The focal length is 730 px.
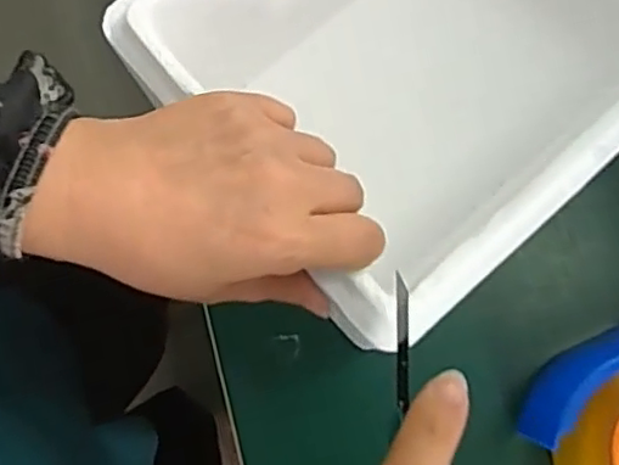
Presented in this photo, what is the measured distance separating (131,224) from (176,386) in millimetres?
894

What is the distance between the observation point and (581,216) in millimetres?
454

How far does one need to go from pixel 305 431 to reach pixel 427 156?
17.7 cm

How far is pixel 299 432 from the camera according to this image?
1.407ft

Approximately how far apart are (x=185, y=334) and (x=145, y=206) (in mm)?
901

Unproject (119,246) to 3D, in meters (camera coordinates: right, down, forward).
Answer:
(-0.065, 0.004, 0.250)

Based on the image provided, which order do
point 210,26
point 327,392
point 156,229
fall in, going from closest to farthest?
point 156,229
point 210,26
point 327,392

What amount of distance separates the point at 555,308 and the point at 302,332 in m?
0.15

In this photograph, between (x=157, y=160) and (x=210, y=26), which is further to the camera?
(x=210, y=26)

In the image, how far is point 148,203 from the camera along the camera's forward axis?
249 millimetres

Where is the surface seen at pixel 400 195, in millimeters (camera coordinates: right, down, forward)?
(56, -24, 451)

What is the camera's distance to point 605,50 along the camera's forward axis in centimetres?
41.2

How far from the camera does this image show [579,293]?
0.45 meters

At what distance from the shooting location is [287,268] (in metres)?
0.26

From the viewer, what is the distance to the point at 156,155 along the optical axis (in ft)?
0.84

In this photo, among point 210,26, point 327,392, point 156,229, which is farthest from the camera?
point 327,392

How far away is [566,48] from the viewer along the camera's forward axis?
1.381 ft

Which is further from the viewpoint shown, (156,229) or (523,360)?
(523,360)

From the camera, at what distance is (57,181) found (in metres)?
0.24

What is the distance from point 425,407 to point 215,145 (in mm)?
112

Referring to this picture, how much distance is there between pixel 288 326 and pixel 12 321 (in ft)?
0.53

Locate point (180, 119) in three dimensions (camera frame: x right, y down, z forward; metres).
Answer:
(-0.048, -0.042, 0.265)

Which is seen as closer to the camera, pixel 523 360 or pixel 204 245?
pixel 204 245
